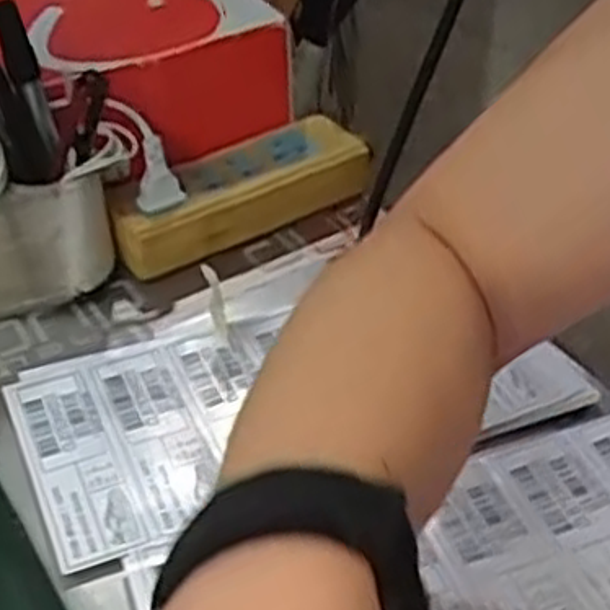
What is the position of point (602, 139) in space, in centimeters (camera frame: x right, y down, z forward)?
(8.4, -4.7, 30.9)

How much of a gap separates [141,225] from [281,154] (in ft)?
0.322

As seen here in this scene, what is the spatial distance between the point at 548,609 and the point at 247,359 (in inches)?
7.56

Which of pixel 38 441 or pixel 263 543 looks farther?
pixel 38 441

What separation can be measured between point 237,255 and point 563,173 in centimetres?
30.4

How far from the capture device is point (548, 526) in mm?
442

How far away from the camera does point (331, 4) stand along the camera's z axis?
1.027m

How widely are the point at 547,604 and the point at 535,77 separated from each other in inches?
7.97

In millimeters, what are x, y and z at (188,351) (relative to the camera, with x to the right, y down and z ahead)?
(-59, 23, 533)

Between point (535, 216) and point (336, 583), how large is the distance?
14.6 cm

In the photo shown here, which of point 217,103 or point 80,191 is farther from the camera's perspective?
point 217,103

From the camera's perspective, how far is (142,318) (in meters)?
0.560

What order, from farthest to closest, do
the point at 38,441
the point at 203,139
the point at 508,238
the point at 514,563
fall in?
the point at 203,139
the point at 38,441
the point at 514,563
the point at 508,238

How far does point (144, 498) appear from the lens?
0.457 metres

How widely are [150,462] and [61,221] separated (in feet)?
0.473

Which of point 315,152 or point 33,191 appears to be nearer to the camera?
point 33,191

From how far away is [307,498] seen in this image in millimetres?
241

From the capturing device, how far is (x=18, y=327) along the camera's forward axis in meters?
0.556

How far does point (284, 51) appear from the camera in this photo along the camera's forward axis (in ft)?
2.064

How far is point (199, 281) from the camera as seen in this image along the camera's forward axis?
1.889 feet

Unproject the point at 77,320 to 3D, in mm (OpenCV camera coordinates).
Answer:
(-121, 8, 560)

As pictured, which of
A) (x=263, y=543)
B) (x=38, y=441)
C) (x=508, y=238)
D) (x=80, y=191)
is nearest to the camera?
(x=263, y=543)

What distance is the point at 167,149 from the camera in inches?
23.57
